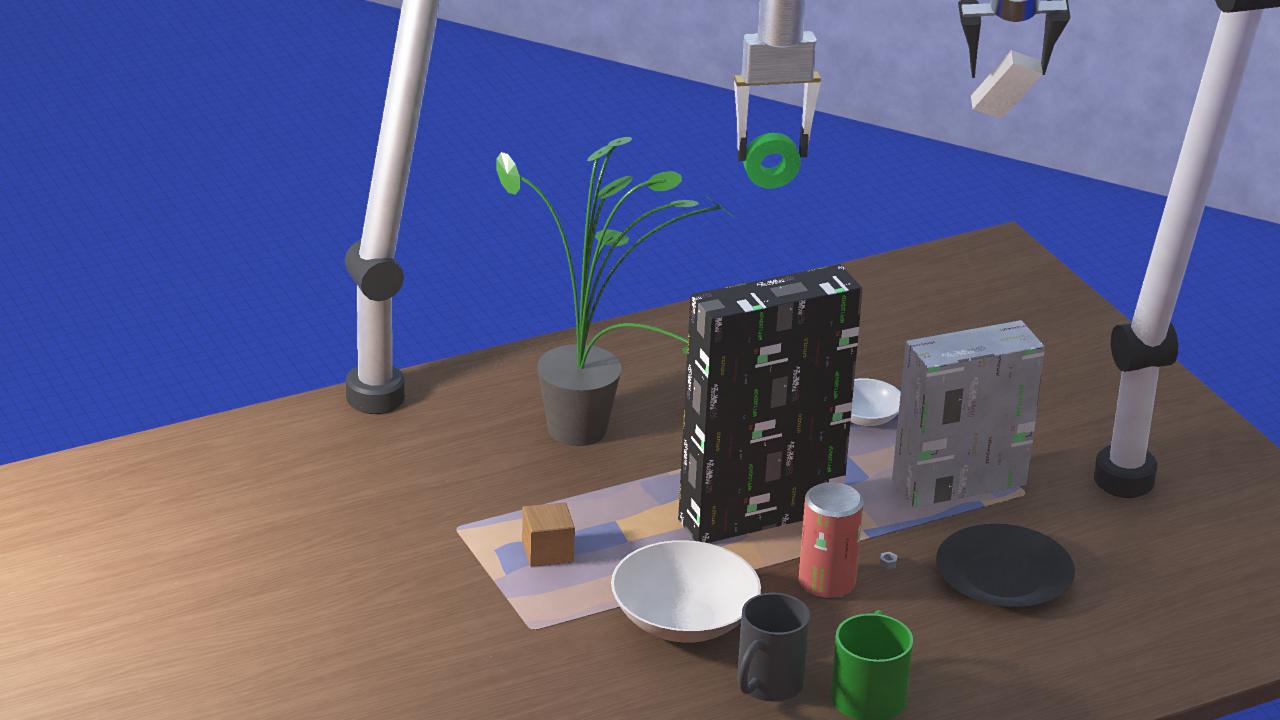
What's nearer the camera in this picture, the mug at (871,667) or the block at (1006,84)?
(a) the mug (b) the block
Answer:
a
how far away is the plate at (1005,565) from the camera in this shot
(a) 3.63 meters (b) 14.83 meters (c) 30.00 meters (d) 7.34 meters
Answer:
a
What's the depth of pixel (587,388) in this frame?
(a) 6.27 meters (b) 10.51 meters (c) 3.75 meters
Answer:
c
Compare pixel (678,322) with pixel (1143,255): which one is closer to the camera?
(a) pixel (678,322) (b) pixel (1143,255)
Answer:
a
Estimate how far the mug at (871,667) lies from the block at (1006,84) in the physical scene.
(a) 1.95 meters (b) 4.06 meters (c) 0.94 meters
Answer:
c
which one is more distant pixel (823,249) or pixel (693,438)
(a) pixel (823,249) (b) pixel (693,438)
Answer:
a
